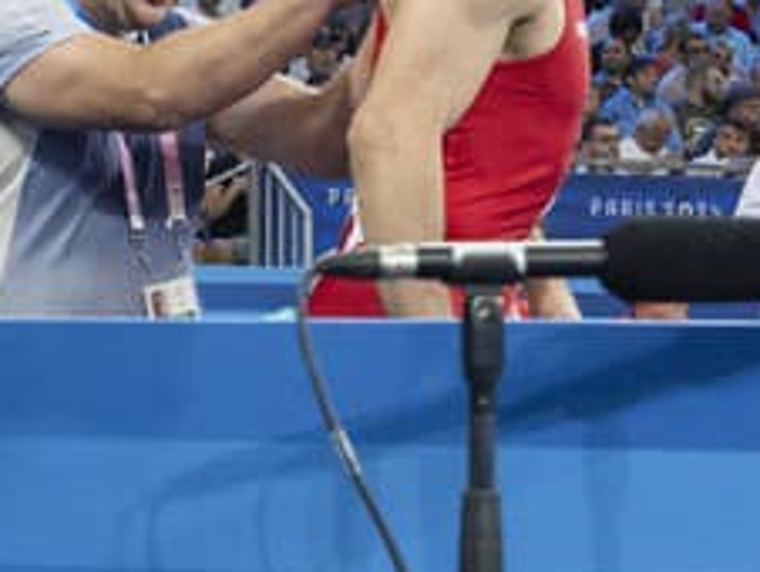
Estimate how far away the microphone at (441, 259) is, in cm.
207.6
